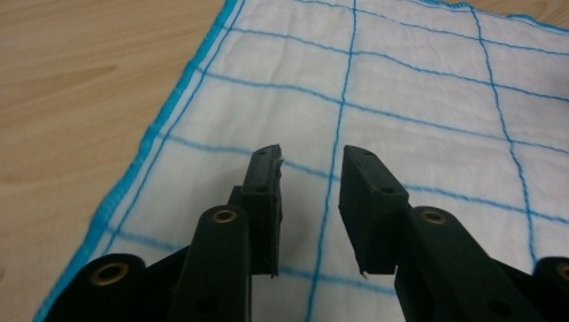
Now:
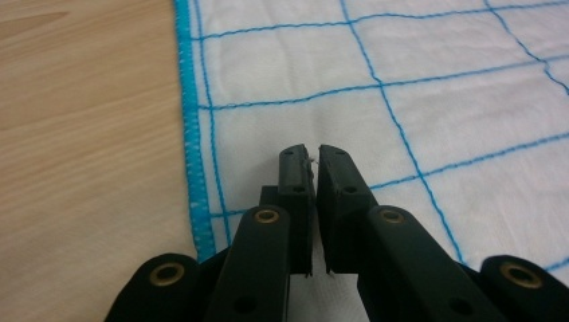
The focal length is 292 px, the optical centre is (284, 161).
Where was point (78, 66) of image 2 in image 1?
[123, 117]
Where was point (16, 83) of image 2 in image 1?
[69, 133]
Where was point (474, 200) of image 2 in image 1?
hidden
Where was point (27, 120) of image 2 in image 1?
[77, 168]
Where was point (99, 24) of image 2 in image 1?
[143, 78]
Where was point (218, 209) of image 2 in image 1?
hidden
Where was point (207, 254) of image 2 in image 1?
hidden
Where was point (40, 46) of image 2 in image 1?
[91, 97]
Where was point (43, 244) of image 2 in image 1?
hidden
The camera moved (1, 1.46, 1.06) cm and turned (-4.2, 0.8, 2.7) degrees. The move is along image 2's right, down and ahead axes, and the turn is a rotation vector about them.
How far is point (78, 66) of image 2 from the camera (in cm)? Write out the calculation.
Same point in image 1: (123, 117)
Lens distortion: small
Corrected for the turn = (123, 117) rotated by (4.2, -0.8, -2.7) degrees = (113, 102)
Shift in y = 102 - 66 = 36 px
Pixels from centre = 102 - 161 = -59 px
Depth = (focal length * move down - pixels from centre * move ahead) / shift = (292 * 1.46 - (-59) * 1.06) / 36 = (426.32 - (-62.54)) / 36 = 488.86 / 36 = 13.6 cm
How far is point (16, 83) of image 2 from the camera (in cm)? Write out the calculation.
Same point in image 1: (69, 133)
Lens distortion: small
Corrected for the turn = (69, 133) rotated by (4.2, -0.8, -2.7) degrees = (59, 121)
Shift in x = 59 - 16 = 43 px
Pixels from centre = 59 - 284 = -225 px
Depth = (focal length * move right - pixels from centre * move ahead) / shift = (292 * 1 - (-225) * 1.06) / 43 = (292 - (-238.5)) / 43 = 530.5 / 43 = 12.3 cm
